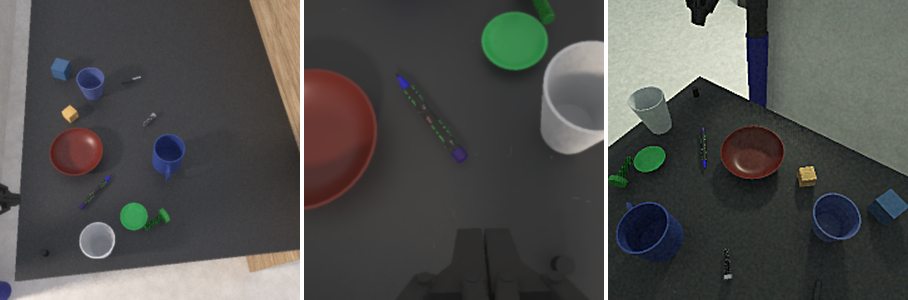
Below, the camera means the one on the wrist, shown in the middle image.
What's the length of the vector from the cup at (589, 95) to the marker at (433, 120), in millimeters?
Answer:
168
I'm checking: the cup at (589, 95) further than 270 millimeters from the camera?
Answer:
yes
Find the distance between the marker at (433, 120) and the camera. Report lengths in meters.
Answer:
0.406
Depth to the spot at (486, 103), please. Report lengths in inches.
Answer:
16.6
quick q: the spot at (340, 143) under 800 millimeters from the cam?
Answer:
yes
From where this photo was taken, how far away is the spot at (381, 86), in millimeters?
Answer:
439
